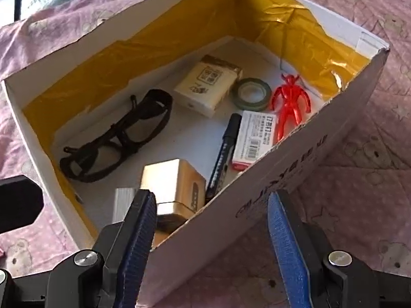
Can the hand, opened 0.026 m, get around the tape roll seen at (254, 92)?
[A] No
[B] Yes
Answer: A
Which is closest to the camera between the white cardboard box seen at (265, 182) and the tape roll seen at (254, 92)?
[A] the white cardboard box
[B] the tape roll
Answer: A
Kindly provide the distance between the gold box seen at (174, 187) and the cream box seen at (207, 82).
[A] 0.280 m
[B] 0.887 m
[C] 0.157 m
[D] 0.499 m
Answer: C
